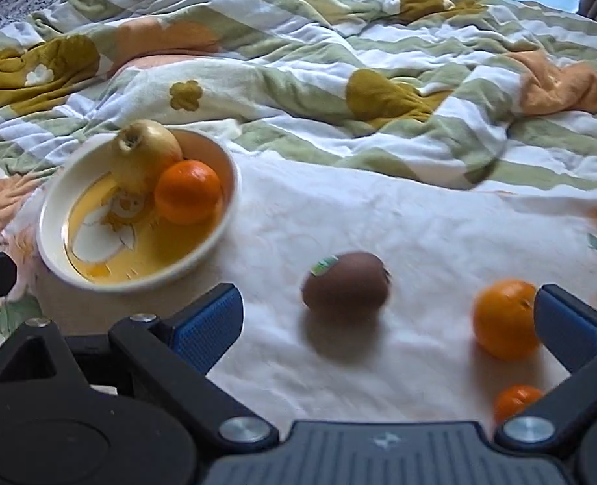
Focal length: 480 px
Along the viewing direction, how far away is the surface at (512, 465)? Measure in m. Round it. -> 0.05 m
what depth is the surface at (516, 334) at
Measure in m. Round it. -> 0.29 m
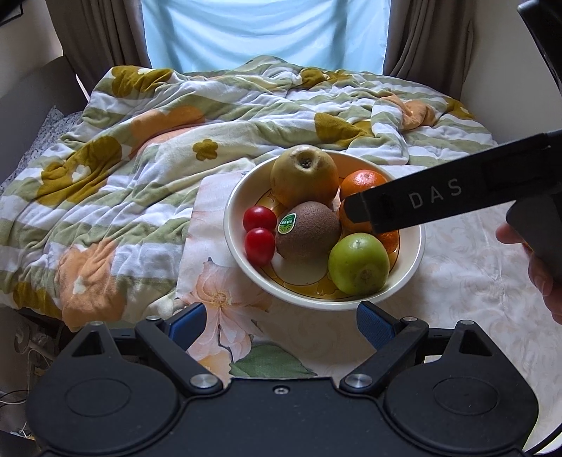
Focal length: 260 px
Along the viewing direction, how far away is the surface at (195, 101)? Measure in m. Round it. -> 0.68 m
what depth is the surface at (198, 127) at
Measure in m. Round it. -> 0.64 m
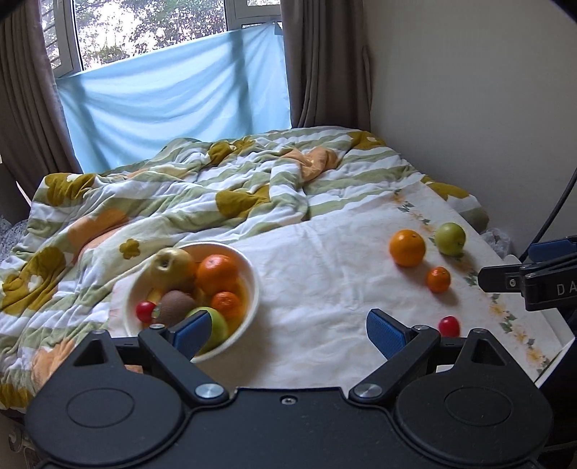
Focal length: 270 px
Along the viewing direction, how far away is the surface at (343, 339)? Measure in m. Round it. -> 0.31 m
what depth is the surface at (197, 150) at
Measure in m. Round it. -> 1.10 m
